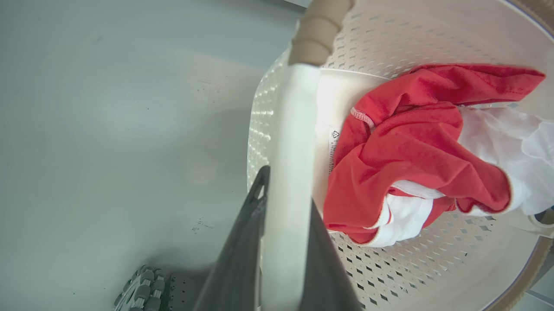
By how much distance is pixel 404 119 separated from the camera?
19.1 centimetres

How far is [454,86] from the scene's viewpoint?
188 mm

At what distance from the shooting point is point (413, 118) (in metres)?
0.189
